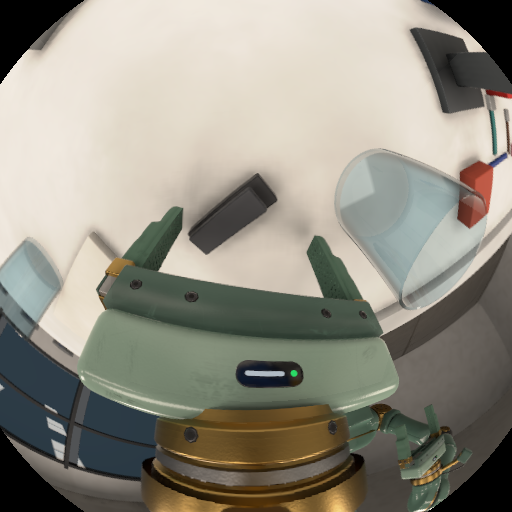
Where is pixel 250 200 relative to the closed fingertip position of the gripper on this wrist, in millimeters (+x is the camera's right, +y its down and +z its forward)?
(2, -19, -23)

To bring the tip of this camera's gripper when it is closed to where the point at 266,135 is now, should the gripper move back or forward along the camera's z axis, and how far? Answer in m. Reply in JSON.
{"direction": "back", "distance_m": 0.031}

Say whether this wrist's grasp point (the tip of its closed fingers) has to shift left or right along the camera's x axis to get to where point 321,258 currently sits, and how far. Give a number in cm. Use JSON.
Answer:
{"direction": "right", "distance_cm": 5.6}

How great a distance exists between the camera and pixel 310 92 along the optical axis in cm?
9.7

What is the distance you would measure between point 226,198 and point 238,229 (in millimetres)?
27

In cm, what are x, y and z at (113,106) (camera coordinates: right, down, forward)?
(-12.2, -12.8, 8.7)

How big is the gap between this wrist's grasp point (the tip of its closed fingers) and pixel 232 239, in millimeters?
30

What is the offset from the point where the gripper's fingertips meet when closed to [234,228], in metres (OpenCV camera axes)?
(-0.011, 0.000, -0.010)

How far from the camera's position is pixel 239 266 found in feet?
0.643

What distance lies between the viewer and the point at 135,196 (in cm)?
14.2

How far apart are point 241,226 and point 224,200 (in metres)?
0.026

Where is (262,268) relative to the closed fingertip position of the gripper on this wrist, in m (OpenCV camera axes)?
(0.013, 0.034, 0.047)

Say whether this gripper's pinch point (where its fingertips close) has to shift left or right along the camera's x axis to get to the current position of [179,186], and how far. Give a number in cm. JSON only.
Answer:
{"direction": "left", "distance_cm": 5.9}

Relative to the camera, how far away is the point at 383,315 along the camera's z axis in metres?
0.259

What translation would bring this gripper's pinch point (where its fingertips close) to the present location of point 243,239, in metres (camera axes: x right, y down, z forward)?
(-0.006, 0.005, 0.025)

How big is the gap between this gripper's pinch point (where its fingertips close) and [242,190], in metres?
0.034

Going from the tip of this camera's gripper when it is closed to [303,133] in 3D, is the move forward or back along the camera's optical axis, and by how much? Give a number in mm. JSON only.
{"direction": "back", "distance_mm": 33}

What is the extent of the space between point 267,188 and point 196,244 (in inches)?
2.88

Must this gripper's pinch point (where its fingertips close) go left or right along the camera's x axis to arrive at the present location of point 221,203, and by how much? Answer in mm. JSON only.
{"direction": "left", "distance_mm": 22}

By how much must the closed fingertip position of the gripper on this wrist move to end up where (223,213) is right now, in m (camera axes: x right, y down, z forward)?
(-0.018, -0.011, -0.018)
